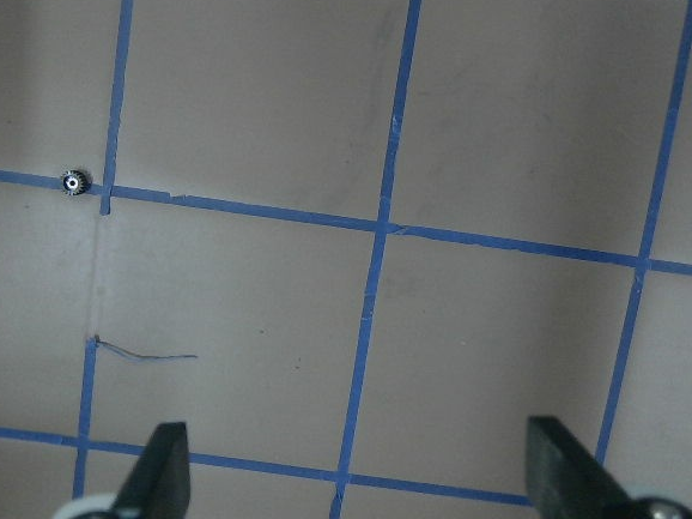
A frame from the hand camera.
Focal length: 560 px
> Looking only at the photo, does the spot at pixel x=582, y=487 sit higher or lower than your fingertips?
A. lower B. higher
A
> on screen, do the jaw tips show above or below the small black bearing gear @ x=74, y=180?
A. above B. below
B
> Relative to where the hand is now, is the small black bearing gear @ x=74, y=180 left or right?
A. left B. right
A
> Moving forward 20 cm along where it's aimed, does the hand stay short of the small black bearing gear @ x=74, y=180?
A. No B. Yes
B
